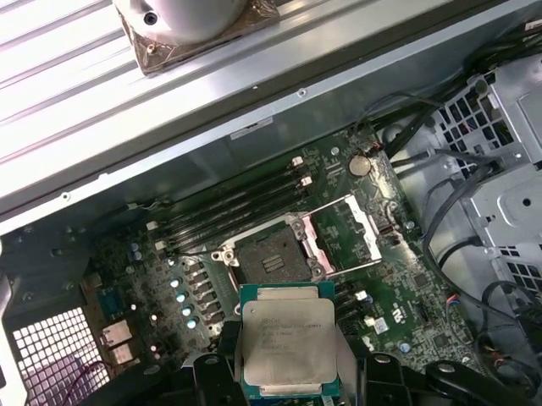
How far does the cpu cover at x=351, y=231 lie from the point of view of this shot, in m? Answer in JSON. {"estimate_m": 0.321}
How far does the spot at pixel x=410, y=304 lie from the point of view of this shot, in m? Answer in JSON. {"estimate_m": 0.315}
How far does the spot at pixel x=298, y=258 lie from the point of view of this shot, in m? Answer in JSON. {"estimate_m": 0.316}
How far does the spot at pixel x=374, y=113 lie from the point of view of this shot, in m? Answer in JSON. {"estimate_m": 0.326}
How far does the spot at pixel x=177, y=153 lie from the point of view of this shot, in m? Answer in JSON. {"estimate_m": 0.179}
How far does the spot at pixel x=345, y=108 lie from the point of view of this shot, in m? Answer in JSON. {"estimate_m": 0.265}
